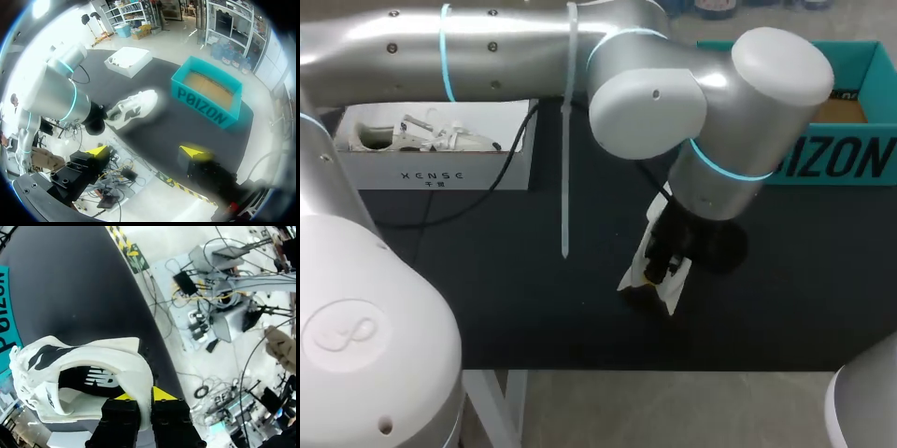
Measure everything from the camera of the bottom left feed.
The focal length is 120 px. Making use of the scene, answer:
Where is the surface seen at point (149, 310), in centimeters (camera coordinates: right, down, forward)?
(0.4, -5.6, 25.8)

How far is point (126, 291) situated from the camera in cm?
24.2

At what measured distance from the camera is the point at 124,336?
261 mm

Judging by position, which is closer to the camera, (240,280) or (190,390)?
(240,280)

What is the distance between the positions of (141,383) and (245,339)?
5.293ft

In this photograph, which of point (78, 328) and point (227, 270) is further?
point (227, 270)

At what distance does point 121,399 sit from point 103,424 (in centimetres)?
3.0

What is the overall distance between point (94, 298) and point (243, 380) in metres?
2.01

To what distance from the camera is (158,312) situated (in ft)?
3.23

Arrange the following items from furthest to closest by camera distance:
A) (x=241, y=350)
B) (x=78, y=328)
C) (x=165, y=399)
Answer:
(x=241, y=350), (x=78, y=328), (x=165, y=399)

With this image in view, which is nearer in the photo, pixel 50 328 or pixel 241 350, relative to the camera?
pixel 50 328

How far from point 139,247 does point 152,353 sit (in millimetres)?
1033

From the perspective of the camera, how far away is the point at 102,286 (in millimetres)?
234

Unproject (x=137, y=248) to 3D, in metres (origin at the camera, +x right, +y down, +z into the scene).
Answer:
(-0.094, -0.786, 0.874)

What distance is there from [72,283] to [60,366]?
22.1cm

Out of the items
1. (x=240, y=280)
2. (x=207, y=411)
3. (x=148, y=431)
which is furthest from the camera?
(x=207, y=411)

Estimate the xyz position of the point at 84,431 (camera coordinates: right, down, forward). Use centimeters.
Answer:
(-24.5, 36.8, 31.8)

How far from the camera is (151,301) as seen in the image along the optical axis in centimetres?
97.8

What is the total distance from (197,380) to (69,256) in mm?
1405

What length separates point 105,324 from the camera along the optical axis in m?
0.25

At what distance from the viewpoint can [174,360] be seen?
1116 millimetres

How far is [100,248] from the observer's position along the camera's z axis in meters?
0.21

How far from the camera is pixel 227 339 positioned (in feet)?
2.66
